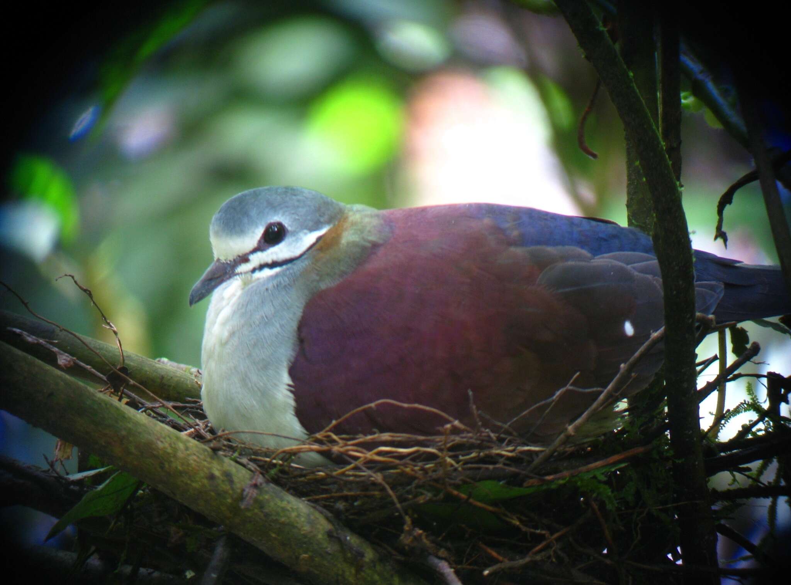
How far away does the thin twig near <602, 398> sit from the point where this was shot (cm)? 26.8cm
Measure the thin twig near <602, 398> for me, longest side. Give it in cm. 5.4cm
